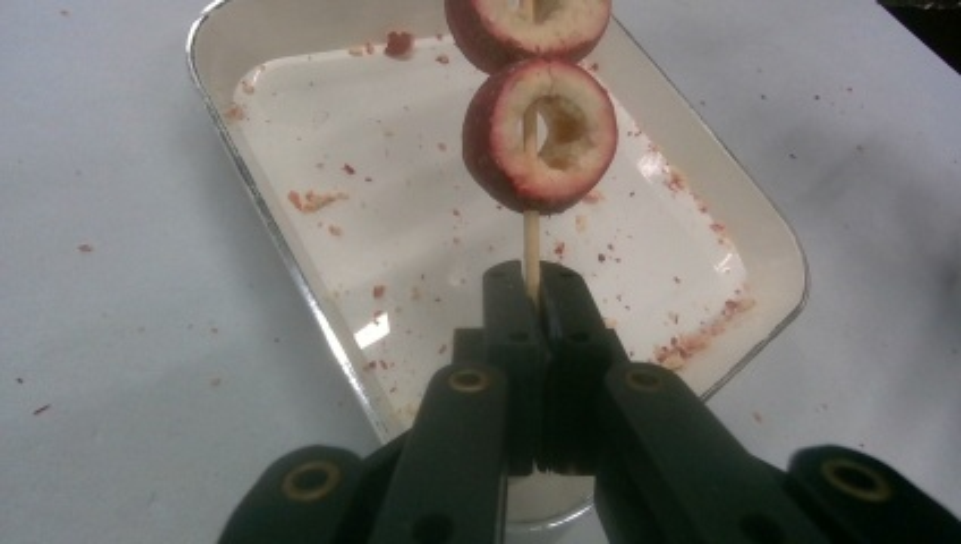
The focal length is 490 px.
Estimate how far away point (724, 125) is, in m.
0.21
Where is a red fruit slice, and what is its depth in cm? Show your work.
Location: (542, 184)
Edge pixels: (485, 188), (594, 79)
Size in the image = √((594 - 485)² + (188 - 79)²) = 154 px
Real size ≈ 2.5 cm
Distance = focal length × real size / size in the image = 490 × 2.5 / 154 = 8.0 cm
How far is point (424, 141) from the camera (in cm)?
14.5
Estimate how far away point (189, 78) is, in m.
0.13
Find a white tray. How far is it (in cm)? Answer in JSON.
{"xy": [338, 119], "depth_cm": 13.8}
